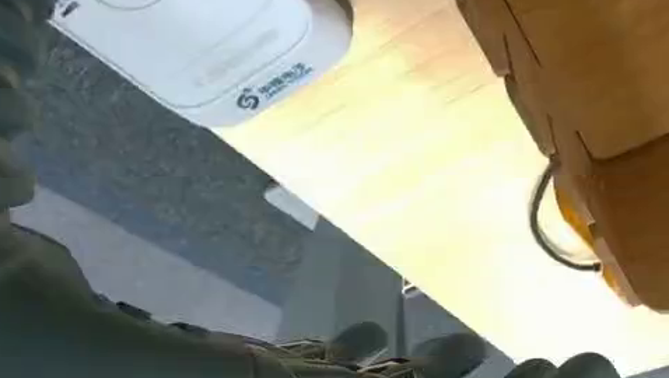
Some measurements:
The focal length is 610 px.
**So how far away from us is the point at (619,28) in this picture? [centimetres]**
17.6 cm

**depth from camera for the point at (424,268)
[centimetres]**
40.2 cm

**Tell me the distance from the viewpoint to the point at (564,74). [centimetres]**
19.0 cm

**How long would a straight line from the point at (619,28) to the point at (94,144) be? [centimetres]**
135.3 cm

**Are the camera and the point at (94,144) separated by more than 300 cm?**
no

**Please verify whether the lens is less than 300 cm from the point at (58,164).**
yes

